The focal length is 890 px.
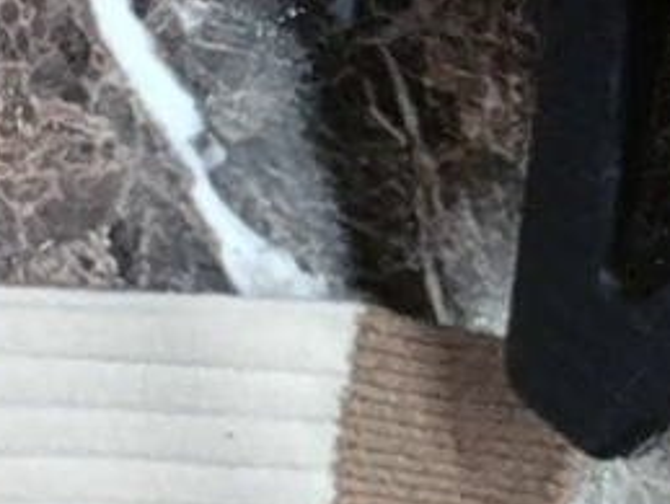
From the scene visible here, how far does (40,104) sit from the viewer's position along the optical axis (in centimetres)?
10.5

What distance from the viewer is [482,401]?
10.7 cm

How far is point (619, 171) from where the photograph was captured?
0.07 m

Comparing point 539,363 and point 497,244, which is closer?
point 539,363

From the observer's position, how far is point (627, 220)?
0.247ft

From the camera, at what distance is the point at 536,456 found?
0.11 meters

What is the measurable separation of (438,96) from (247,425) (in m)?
0.05

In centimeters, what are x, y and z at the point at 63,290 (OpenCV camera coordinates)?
(-3.2, 0.5, 10.2)

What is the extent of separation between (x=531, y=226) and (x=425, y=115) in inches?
1.54

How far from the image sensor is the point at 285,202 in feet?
0.36

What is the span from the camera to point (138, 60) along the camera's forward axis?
0.11m

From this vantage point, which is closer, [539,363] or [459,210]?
[539,363]

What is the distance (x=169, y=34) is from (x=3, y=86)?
22 mm

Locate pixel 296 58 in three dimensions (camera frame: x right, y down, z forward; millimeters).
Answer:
(-5, -25, 113)

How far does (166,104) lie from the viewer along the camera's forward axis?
0.11m

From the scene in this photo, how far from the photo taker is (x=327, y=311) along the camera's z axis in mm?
107

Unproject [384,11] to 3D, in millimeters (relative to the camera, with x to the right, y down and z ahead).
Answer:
(6, -32, 117)

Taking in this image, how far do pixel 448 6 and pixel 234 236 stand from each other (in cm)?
4.4

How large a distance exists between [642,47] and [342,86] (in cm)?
4.8

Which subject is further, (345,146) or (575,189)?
(345,146)
